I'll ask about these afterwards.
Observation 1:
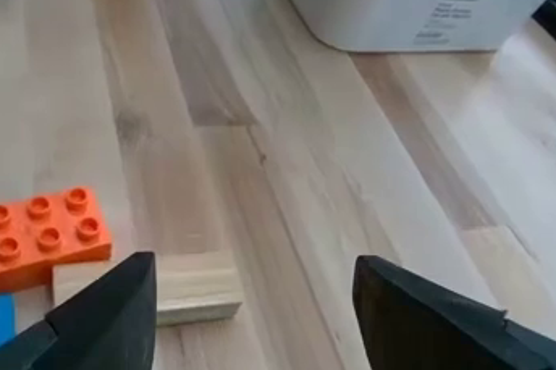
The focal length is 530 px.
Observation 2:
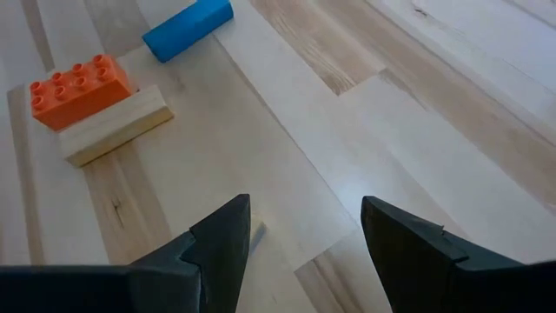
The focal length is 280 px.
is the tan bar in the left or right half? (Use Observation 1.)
left

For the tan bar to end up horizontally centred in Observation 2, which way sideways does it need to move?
right

